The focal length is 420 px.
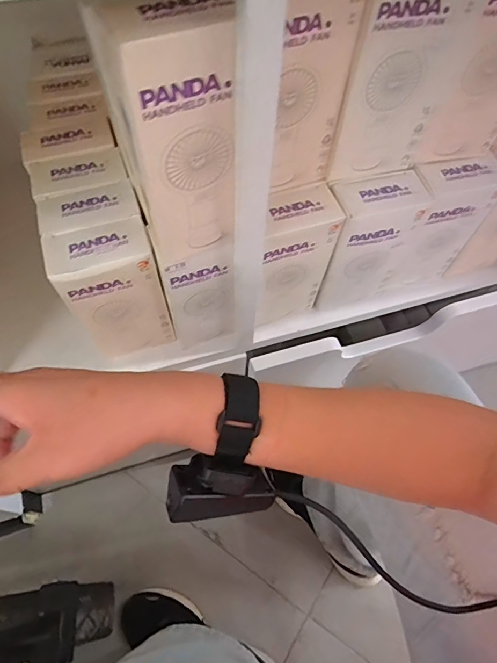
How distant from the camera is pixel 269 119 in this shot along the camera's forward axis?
26.1 centimetres

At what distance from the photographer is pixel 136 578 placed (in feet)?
2.53

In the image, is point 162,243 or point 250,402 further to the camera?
point 162,243

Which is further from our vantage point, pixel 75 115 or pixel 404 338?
pixel 404 338

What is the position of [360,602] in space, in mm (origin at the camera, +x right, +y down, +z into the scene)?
(204, 492, 767)

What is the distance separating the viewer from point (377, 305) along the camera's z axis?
1.833ft

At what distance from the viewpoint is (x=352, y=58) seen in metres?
0.32

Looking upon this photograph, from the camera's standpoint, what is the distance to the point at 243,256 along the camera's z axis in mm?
393

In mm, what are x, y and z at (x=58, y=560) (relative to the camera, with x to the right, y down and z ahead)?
(-349, 419, 774)

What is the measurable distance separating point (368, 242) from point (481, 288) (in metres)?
0.27

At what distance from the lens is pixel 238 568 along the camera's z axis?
2.550 feet

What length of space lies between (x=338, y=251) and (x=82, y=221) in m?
0.26

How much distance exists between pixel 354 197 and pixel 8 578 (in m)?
0.89

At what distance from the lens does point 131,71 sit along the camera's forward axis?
22.3 cm

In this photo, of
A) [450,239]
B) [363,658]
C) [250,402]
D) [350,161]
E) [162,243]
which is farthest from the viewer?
[363,658]

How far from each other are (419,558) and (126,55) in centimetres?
43.6

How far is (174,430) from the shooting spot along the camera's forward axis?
0.26m

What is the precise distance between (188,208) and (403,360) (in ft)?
0.79

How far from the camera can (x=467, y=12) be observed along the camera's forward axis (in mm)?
312

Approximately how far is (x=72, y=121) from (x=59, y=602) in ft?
2.03

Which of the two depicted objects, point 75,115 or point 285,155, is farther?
point 75,115

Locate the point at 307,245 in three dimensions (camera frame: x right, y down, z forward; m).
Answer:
(0.060, -0.087, 0.424)

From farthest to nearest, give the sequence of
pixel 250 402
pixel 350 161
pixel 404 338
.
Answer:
pixel 404 338 > pixel 350 161 > pixel 250 402
